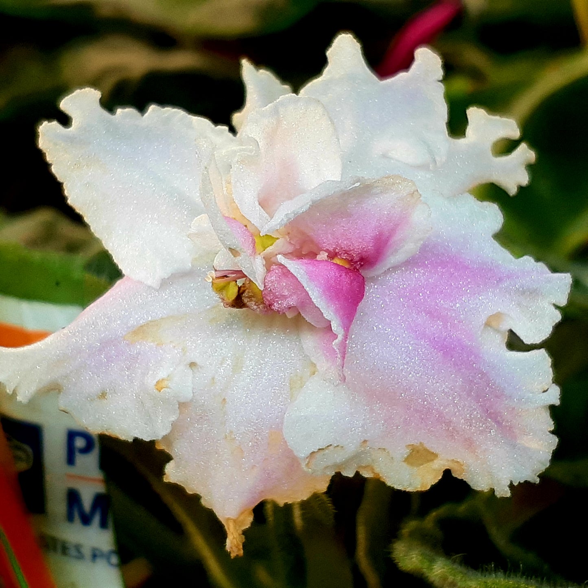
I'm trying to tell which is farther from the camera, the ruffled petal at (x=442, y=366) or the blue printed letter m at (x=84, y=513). blue printed letter m
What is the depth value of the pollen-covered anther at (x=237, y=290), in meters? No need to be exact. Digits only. 0.10
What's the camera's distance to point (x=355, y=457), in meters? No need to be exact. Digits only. 0.10
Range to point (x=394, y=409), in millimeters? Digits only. 100
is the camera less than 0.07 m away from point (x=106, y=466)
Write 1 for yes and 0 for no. 0
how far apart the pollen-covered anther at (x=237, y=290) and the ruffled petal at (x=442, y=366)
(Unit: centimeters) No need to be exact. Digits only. 2
